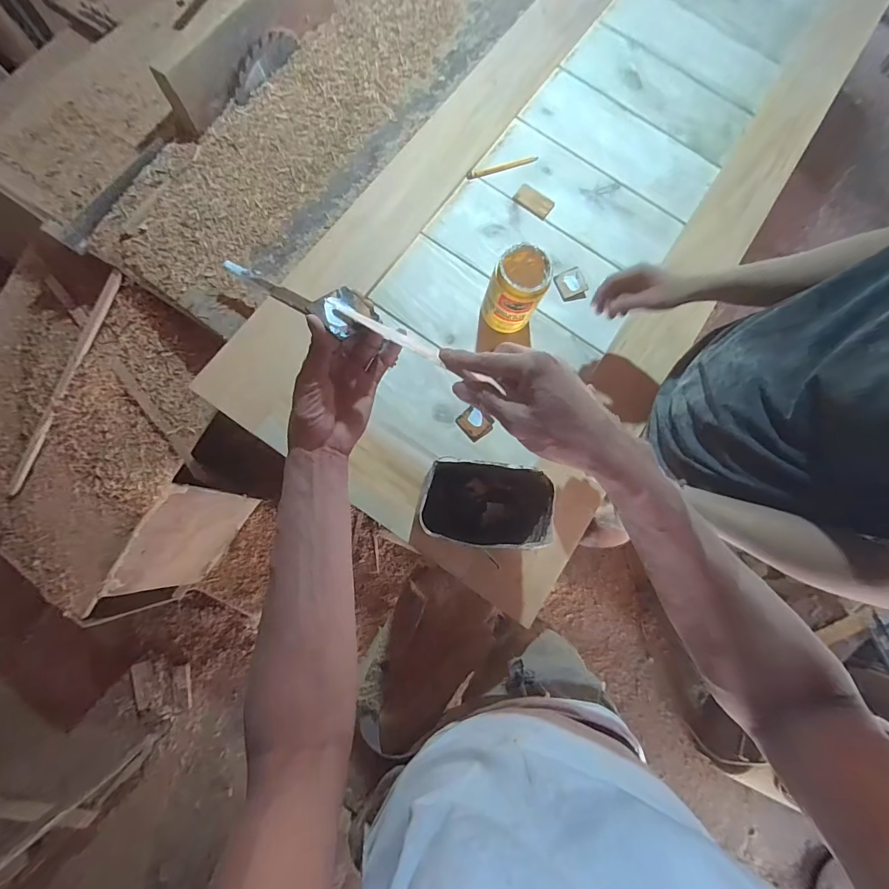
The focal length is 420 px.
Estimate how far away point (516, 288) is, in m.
0.689
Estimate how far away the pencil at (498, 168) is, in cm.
87.5
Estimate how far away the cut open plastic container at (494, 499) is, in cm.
68.6
